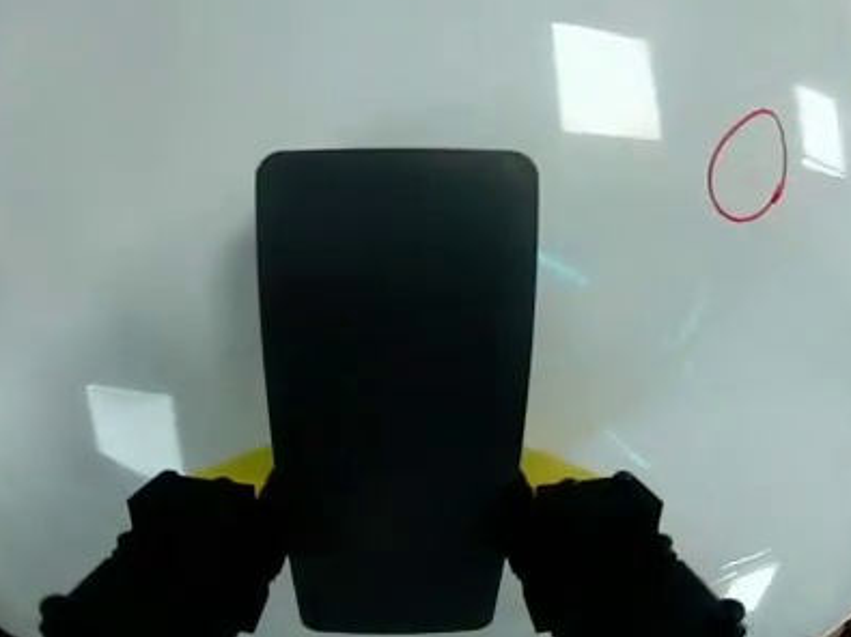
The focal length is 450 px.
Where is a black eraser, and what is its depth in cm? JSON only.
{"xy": [399, 364], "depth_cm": 8.0}
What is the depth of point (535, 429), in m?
0.112
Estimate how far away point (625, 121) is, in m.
0.105
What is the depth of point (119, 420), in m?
0.114
